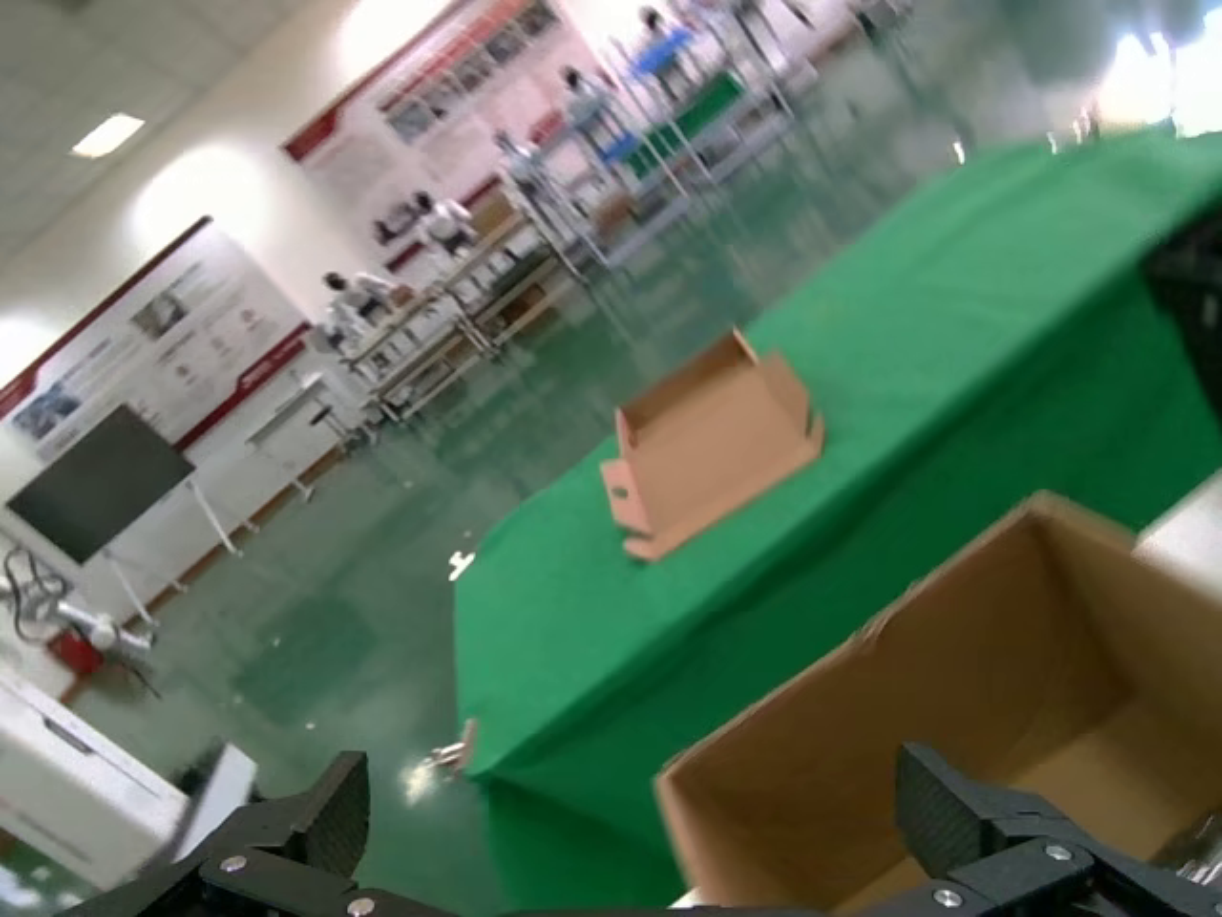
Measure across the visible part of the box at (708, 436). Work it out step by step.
Physical size ~ 29.5 cm
Edge pixels: (609, 500), (797, 380)
Size in the image = sqrt((797 - 609)**2 + (500 - 380)**2) = 223 px
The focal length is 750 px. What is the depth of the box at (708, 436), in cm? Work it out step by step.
Depth = focal length * physical size / size in the image = 750 * 29.5 / 223 = 99.2 cm
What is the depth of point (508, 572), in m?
1.182
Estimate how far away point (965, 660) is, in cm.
39.9
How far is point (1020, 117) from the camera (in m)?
3.797
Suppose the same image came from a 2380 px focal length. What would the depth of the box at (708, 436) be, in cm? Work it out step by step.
Depth = focal length * physical size / size in the image = 2380 * 29.5 / 223 = 314.8 cm
